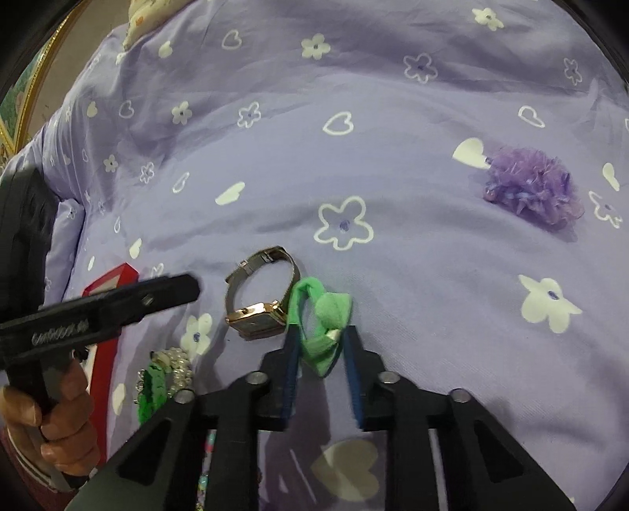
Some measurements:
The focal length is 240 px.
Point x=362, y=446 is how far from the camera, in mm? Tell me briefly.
Point x=362, y=446 appears at a camera distance of 94 millimetres.
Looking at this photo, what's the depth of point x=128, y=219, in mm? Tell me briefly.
Point x=128, y=219 sits 357 millimetres from the camera.
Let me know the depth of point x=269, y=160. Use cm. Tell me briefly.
Point x=269, y=160 is at a depth of 24.5 centimetres.
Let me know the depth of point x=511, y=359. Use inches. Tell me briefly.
Seen from the camera, point x=511, y=359 lies at a depth of 3.2 inches.
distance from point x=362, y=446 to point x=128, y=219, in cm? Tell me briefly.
The real-world distance between point x=362, y=446 and point x=128, y=219 is approximately 50.9 centimetres.
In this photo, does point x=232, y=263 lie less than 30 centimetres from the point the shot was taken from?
yes
